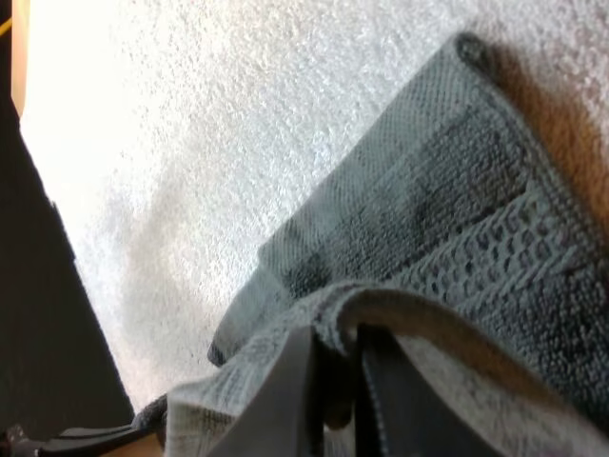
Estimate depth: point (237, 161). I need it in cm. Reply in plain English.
Point (237, 161) has a depth from the camera of 29.6 cm.

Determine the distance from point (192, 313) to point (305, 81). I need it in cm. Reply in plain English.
Going straight from point (192, 313) to point (305, 81) covers 23.6 cm.

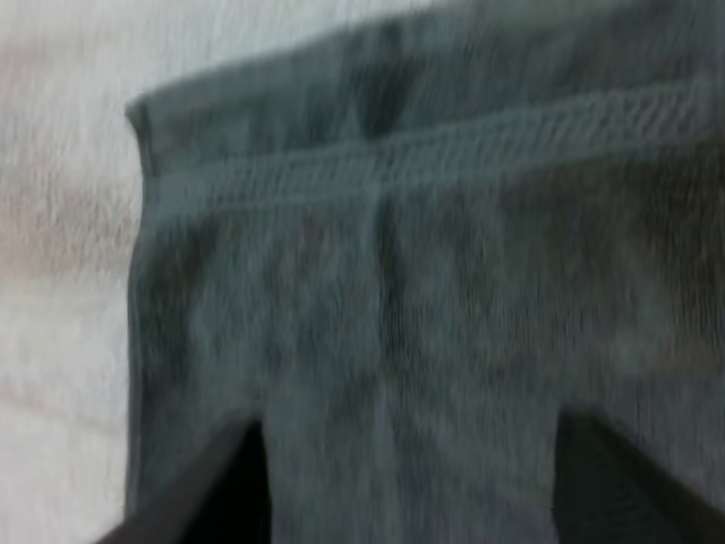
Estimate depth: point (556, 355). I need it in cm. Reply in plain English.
Point (556, 355) has a depth from the camera of 26.5 cm.

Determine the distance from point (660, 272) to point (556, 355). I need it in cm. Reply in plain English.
Going straight from point (660, 272) to point (556, 355) covers 4.9 cm.

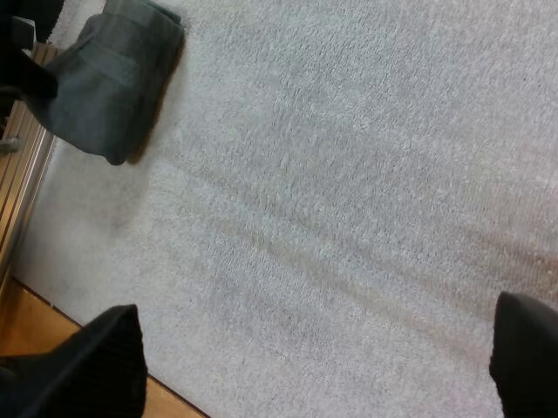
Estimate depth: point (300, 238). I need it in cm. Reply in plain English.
Point (300, 238) has a depth from the camera of 41.5 cm.

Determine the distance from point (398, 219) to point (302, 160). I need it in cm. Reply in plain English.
Going straight from point (398, 219) to point (302, 160) covers 9.5 cm.

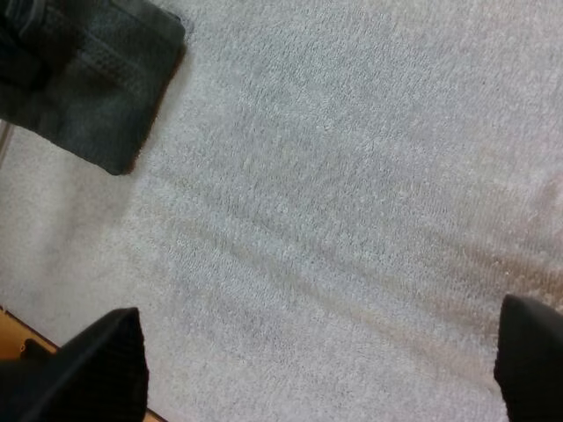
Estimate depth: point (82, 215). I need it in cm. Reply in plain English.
Point (82, 215) has a depth from the camera of 51.1 cm.

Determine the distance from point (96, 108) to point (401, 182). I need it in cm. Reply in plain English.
Going straight from point (96, 108) to point (401, 182) covers 27.9 cm.

